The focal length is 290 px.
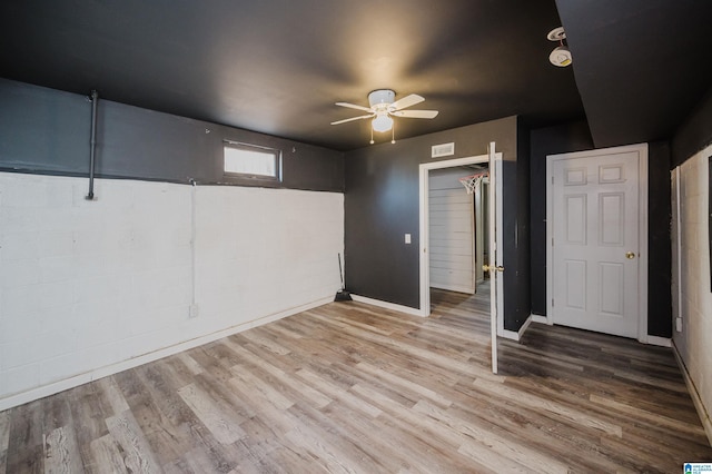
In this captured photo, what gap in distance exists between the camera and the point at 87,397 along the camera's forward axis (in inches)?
94.7

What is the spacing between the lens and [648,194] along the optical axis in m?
3.21

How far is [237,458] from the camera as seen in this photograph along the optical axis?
1.77 metres

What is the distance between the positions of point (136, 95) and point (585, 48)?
11.1 feet

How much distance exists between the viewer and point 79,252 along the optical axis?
261cm

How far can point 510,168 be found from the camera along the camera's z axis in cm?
334

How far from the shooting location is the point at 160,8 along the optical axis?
1.59m

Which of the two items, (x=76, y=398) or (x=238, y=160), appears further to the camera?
(x=238, y=160)

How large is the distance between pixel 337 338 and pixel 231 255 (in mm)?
1673

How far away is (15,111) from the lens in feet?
7.70

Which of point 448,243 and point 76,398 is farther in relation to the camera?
point 448,243

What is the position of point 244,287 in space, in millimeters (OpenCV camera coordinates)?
(-1456, 659, 3801)

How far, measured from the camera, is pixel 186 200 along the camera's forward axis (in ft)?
10.7

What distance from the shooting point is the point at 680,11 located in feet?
3.91

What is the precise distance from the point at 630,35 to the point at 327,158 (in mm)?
3920

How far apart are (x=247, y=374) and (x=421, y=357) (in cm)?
170

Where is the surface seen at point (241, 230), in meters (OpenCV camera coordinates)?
(-1.47, -0.08, 3.77)

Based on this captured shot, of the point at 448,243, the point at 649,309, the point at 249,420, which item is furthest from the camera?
the point at 448,243

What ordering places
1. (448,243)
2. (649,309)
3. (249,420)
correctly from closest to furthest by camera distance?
(249,420) → (649,309) → (448,243)

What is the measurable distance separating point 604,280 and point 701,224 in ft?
5.24

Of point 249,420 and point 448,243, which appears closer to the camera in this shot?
point 249,420

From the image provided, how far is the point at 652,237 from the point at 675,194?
1.89ft

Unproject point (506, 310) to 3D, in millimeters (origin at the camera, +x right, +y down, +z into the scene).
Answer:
(1780, 874, 3447)
